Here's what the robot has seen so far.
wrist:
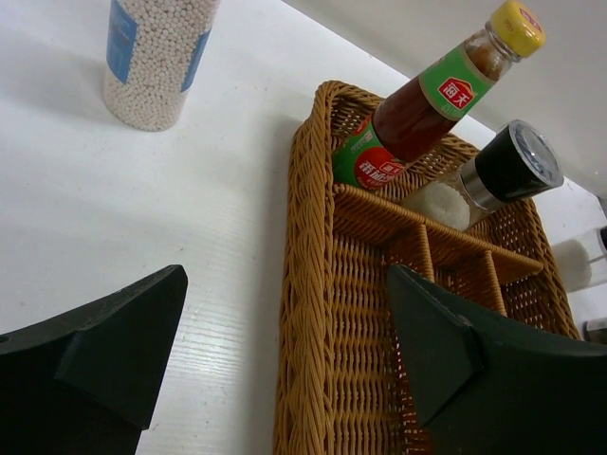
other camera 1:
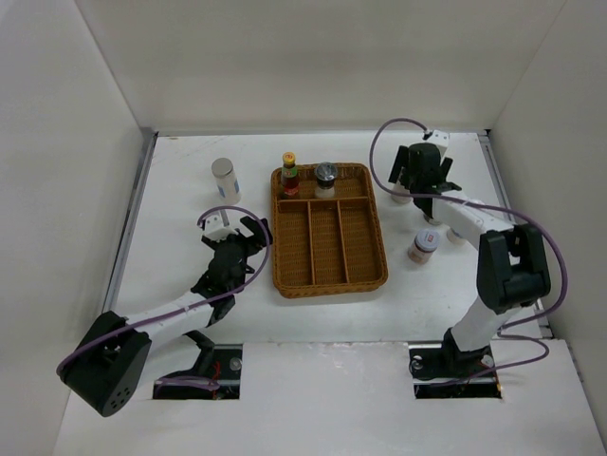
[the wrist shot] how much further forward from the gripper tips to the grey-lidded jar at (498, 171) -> 5.5 in
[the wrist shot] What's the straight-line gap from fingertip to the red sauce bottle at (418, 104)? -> 6.6 in
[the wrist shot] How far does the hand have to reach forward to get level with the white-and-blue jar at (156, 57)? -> 5.8 in
